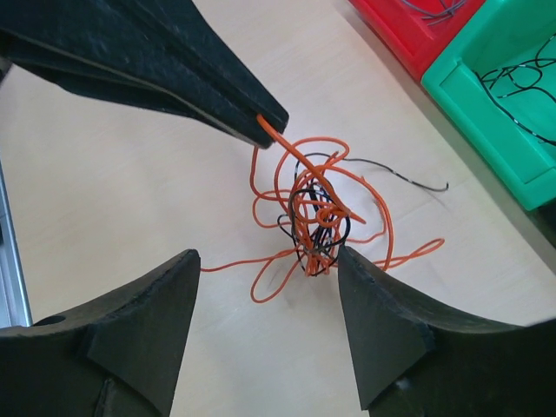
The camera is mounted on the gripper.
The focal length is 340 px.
Operator: Need the left-right offset of the green plastic bin seen at (506,32) wrt the fingertips. [cm] Just the number. Count right as positive.
Robot: +16.0
Operator: Approach-axis distance from fingertips to the red bin seen at (418,38), please. [cm] Just the number.
Robot: 17.6
Operator: What left-right shift would put the TCP in line with the red bin seen at (418,38), in cm? Just the number. Count right as positive.
Robot: +10.8
Operator: How deep is the green plastic bin seen at (506,32) relative to the fingertips, in the gripper's pointing direction, in cm? Just the number.
Robot: 15.8
